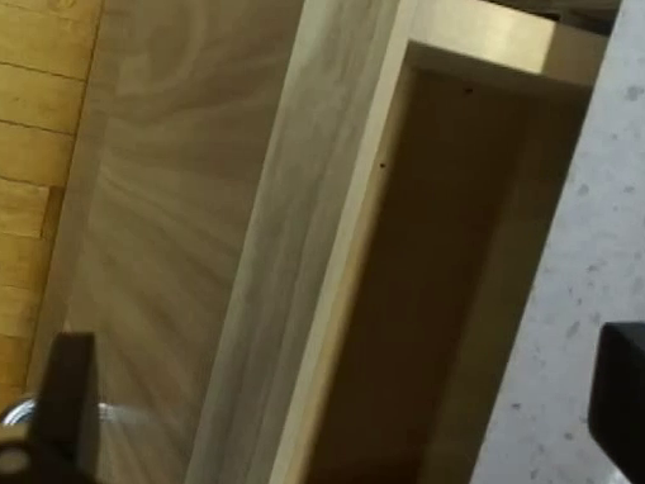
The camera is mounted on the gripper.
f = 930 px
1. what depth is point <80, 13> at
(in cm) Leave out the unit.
98.9
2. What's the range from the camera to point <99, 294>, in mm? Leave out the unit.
282
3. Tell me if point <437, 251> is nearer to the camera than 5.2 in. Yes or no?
no
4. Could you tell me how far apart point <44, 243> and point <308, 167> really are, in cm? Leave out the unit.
88.5
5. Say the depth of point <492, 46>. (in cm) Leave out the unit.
22.2
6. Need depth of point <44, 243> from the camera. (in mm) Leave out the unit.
1030
